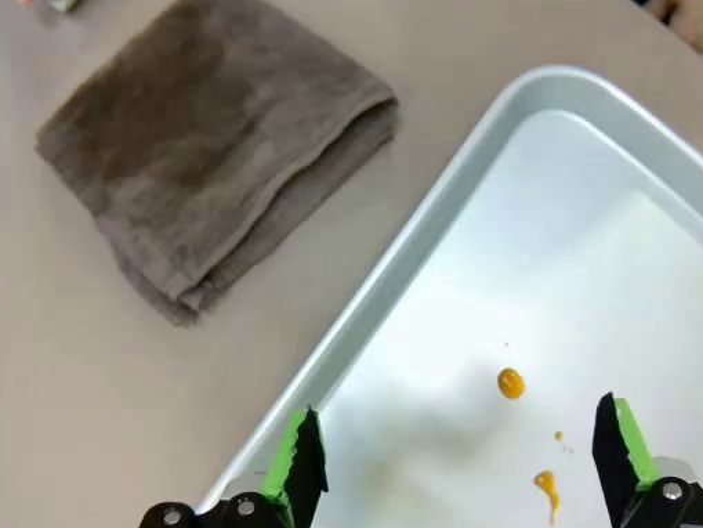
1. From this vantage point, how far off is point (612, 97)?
238 mm.
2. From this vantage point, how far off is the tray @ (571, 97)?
252 mm.
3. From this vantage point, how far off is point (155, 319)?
250 mm.
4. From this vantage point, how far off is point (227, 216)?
242 mm.
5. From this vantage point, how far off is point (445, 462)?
232 mm.
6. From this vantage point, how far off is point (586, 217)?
252 mm.
